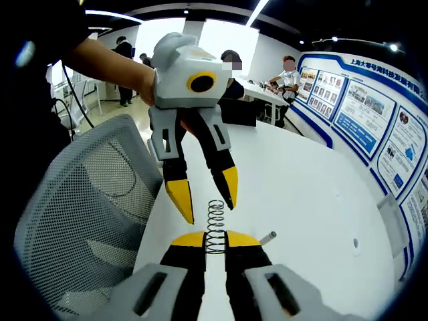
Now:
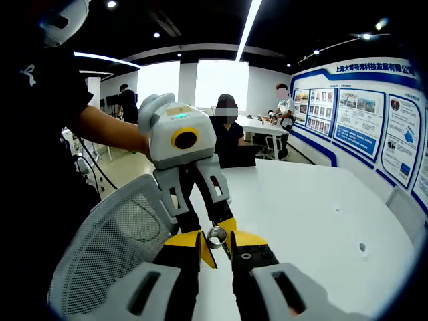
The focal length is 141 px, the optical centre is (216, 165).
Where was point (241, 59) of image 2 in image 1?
[251, 26]
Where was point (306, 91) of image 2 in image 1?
[314, 71]
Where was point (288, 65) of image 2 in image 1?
[301, 42]
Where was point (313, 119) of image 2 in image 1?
[316, 99]
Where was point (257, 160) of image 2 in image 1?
[257, 121]
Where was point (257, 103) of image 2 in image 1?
[260, 70]
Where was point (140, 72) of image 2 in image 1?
[140, 27]
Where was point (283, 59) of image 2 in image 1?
[297, 35]
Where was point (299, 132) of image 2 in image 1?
[299, 107]
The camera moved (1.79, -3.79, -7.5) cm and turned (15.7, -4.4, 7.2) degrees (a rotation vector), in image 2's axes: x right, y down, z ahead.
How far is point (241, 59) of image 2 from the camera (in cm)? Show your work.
Same point in image 1: (251, 26)
Lens distortion: too large to triangulate
Depth by eye ≈ 363.7 cm
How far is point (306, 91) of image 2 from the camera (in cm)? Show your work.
Same point in image 1: (314, 71)
Lens distortion: too large to triangulate
Depth by eye ≈ 291.0 cm
